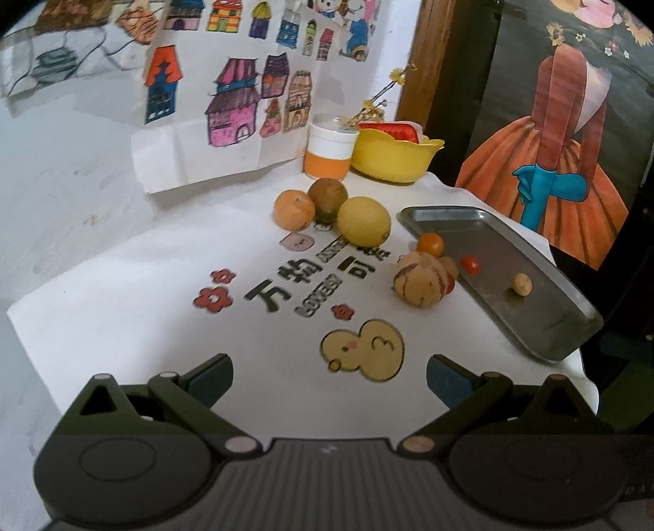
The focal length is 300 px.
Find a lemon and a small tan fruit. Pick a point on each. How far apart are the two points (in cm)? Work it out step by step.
Lemon: pixel (363, 221), depth ≈ 31.1 cm
Small tan fruit: pixel (522, 284), depth ≈ 31.5 cm
Difference across the image ≈ 20.9 cm
Depth difference = 31.5 - 31.1 = 0.4 cm
Straight-line distance = √(difference across the image² + depth difference²) = √(20.9² + 0.4²) = 20.9 cm
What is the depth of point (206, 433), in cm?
6.1
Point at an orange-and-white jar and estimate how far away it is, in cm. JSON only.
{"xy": [330, 152], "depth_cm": 46.2}
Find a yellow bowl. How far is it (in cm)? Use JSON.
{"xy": [395, 157], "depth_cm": 49.9}
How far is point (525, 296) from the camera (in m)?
0.328
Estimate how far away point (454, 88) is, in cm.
69.1
